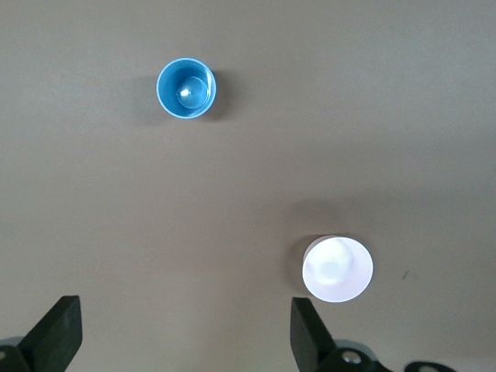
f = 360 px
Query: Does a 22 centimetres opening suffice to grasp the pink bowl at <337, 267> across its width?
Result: yep
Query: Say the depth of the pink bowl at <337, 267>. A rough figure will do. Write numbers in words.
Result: sixty-three centimetres
